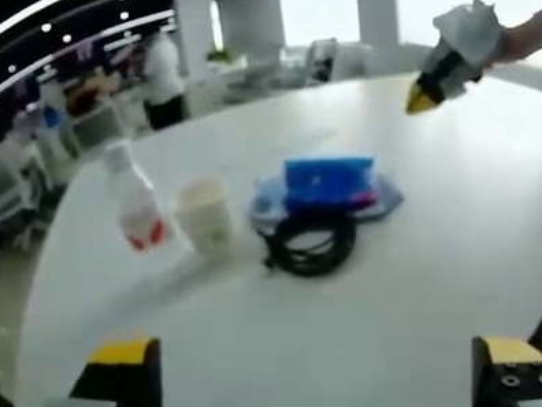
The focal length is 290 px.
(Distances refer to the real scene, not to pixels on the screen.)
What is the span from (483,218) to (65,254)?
0.697 meters

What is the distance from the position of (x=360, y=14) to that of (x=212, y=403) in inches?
139.37

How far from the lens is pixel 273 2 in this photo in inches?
160.43

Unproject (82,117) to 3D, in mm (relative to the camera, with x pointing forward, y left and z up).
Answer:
(1837, 1477, 673)

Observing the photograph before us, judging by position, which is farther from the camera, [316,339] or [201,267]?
[201,267]

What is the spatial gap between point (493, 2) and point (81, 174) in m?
2.871

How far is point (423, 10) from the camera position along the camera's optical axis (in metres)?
2.041

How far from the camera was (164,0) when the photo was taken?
461.4 centimetres

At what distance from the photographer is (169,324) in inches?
11.14

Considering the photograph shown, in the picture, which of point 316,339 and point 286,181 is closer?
point 316,339

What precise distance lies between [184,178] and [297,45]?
424.5 cm

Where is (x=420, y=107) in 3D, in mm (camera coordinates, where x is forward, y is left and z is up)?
(352, -204, 138)

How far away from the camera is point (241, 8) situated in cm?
484.4

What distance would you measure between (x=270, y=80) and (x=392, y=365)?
2893mm

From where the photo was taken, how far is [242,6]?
4.773 metres

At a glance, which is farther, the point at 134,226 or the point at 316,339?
the point at 134,226

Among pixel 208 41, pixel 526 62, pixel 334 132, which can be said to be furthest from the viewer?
pixel 208 41

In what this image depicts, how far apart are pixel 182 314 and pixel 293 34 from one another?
4679 millimetres

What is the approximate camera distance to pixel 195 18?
4700mm

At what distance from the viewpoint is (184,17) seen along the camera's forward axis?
15.071 ft

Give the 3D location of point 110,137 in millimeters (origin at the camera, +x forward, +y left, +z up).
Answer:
(2051, 1311, 535)

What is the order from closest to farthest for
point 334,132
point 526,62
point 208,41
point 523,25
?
1. point 523,25
2. point 334,132
3. point 526,62
4. point 208,41

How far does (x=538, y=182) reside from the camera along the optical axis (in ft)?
1.172
